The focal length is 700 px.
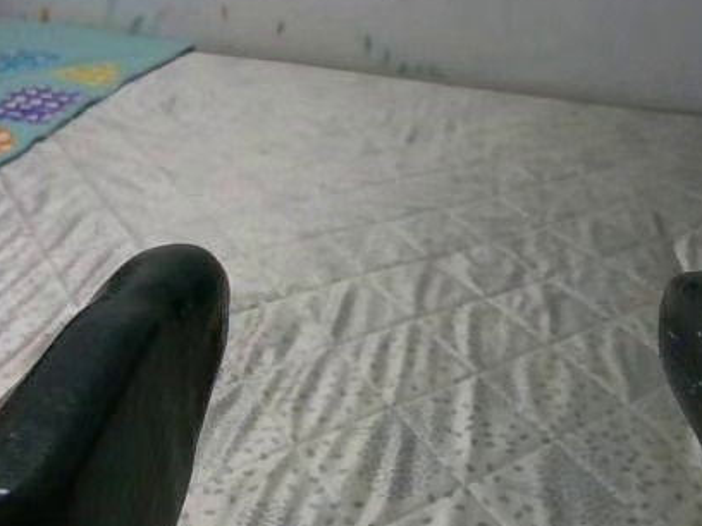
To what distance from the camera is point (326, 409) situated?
0.593 m

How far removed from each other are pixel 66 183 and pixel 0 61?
0.510 m

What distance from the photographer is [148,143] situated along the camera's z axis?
1035 mm

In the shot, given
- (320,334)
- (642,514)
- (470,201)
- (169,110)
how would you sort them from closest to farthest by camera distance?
(642,514), (320,334), (470,201), (169,110)

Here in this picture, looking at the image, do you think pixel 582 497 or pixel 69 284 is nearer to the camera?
pixel 582 497

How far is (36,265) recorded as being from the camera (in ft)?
2.491

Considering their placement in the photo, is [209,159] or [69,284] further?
[209,159]

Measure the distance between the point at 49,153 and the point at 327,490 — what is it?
69.5 centimetres

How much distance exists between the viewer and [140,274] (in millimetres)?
90

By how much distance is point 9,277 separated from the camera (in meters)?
0.740

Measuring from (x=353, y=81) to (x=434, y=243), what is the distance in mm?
579

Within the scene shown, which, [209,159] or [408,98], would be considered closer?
[209,159]

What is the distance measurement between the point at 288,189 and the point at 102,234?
236 millimetres

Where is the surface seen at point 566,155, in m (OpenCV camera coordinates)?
(0.336, -0.168, 1.070)

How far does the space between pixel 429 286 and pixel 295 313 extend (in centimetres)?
15.0

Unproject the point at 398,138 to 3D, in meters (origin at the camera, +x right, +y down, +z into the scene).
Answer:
(0.074, -0.195, 1.089)

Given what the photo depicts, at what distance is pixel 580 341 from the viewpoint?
2.260 ft

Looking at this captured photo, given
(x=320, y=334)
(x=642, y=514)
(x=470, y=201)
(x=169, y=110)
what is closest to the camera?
(x=642, y=514)

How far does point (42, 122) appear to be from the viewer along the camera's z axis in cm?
107.7

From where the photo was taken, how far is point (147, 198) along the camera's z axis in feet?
2.929

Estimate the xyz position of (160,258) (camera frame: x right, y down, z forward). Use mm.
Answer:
(-25, -1, 95)

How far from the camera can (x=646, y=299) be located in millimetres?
753

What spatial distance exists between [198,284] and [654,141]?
3.876ft
